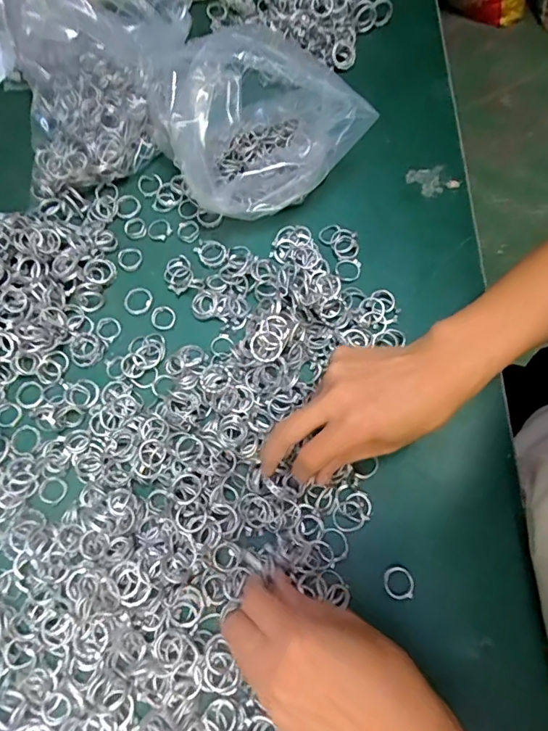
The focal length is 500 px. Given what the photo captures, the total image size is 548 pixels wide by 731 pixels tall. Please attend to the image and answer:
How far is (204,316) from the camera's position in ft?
1.343

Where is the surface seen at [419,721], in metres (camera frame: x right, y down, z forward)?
(0.072, 0.176, 0.245)

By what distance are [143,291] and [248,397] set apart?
135 millimetres

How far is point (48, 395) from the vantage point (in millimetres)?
398

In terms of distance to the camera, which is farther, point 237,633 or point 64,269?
point 64,269

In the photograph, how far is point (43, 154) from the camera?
0.437 m

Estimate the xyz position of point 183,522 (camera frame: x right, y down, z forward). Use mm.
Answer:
(-64, 110, 348)

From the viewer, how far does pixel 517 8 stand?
5.039ft

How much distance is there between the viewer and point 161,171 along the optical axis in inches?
18.13

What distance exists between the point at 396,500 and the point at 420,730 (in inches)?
5.51

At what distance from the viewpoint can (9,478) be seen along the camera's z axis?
0.368 m

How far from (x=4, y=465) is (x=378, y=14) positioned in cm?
54.0

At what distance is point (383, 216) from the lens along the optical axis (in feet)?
1.455

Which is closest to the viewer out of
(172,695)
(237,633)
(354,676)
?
(354,676)

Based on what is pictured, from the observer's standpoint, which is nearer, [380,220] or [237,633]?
[237,633]

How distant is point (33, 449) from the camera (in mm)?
380

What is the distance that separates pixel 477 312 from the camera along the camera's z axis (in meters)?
0.324

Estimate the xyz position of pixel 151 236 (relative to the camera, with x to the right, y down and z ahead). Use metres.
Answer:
(-0.110, -0.115, 0.444)

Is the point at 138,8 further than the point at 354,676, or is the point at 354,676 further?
the point at 138,8

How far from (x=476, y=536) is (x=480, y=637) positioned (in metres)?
0.064

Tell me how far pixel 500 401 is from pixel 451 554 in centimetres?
12.1

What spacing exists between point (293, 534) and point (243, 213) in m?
0.258

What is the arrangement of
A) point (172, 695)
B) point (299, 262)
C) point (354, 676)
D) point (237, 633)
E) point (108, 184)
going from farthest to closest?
point (108, 184) → point (299, 262) → point (172, 695) → point (237, 633) → point (354, 676)
